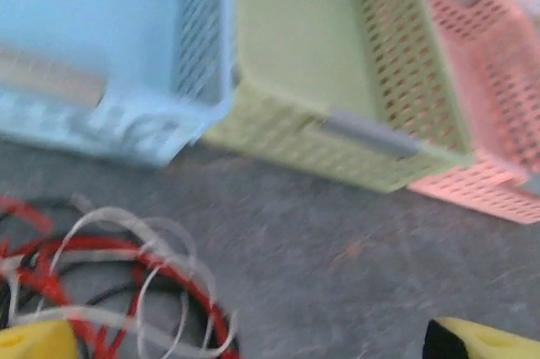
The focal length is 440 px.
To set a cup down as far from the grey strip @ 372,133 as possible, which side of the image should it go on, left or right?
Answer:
left
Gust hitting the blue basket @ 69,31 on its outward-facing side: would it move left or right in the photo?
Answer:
right
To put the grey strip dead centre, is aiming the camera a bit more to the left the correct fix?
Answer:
no
